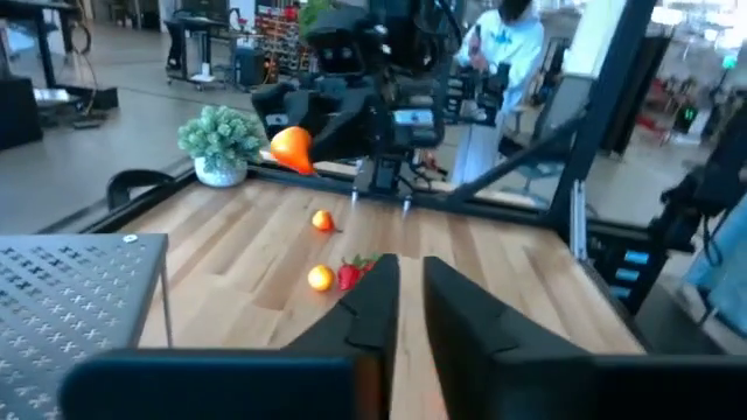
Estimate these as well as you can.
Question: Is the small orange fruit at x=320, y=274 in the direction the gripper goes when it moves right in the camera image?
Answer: No

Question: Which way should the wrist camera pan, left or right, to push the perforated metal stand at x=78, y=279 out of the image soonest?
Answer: Right

